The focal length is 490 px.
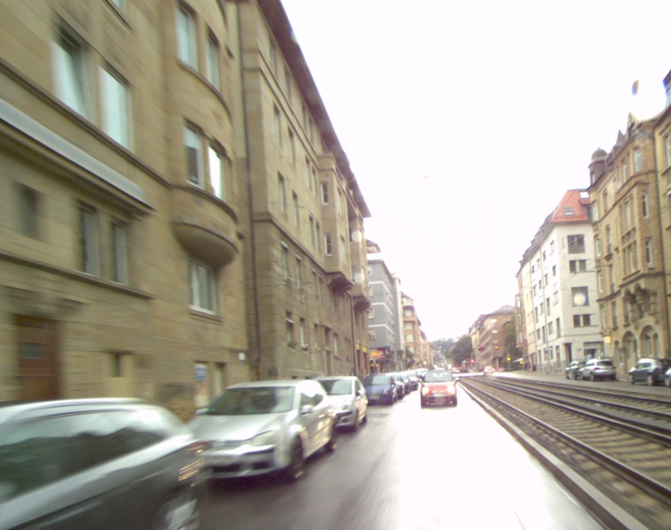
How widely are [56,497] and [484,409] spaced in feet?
50.5

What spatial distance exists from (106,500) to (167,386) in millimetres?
9647

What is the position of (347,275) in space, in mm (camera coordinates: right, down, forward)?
(986, 753, 32680)

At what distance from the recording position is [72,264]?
10.6 m

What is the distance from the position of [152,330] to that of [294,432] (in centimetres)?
662

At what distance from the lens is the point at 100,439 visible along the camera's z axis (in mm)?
3830

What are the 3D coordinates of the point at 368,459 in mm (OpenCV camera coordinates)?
(599, 3645, 8798)

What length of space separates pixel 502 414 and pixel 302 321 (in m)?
12.9

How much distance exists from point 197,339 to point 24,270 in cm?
587

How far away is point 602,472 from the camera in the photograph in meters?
6.02

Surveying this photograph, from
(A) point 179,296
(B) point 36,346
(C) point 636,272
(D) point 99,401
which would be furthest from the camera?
(C) point 636,272

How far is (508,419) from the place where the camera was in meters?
13.5

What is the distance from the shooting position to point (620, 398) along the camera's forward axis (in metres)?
16.5

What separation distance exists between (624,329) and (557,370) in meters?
25.7

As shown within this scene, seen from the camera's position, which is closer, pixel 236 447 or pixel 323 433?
pixel 236 447

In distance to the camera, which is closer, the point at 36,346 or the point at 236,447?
the point at 236,447

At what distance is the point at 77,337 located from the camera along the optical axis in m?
10.1

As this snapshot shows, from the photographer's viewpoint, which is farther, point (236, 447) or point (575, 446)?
point (575, 446)

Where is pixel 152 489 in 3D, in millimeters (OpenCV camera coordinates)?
(-1422, 1774, 3938)

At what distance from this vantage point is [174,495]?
4.11 metres

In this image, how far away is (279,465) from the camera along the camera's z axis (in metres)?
6.47

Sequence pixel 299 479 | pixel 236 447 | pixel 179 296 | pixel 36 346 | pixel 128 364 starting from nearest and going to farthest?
1. pixel 236 447
2. pixel 299 479
3. pixel 36 346
4. pixel 128 364
5. pixel 179 296

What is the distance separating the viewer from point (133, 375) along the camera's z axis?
1133cm
